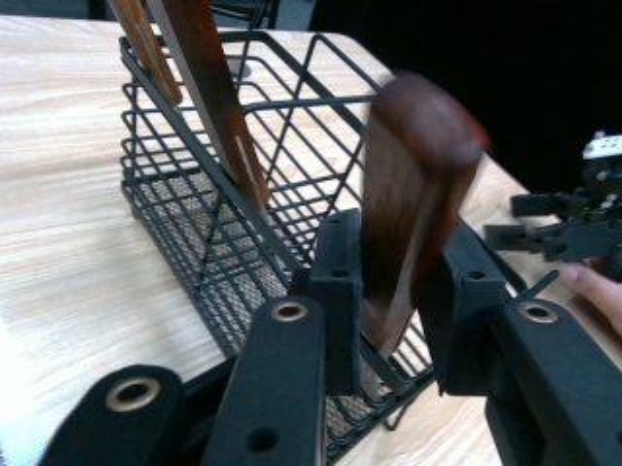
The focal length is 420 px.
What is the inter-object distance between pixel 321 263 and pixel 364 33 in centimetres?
145.5

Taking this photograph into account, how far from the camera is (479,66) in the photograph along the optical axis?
109.6cm

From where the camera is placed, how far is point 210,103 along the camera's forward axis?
117 millimetres

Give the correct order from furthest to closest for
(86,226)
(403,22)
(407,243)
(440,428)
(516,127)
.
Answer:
(403,22) > (516,127) > (86,226) > (440,428) > (407,243)

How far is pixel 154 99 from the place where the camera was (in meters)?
0.18

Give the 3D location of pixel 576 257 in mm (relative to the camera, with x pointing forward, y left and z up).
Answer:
(322, -215, -20)

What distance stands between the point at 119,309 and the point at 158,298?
0.02 meters

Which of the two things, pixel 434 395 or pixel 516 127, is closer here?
pixel 434 395

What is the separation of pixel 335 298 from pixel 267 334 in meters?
0.02

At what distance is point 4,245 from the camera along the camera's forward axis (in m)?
0.25

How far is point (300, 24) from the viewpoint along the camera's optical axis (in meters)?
2.04

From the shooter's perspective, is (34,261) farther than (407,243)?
Yes

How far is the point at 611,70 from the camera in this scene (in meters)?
0.83

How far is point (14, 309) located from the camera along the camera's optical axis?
229 mm

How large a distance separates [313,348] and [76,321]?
0.696 ft

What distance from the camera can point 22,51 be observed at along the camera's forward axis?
1.219 feet

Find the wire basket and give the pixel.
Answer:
[218,241]

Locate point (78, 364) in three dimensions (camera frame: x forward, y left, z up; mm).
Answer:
(219, 114, -65)
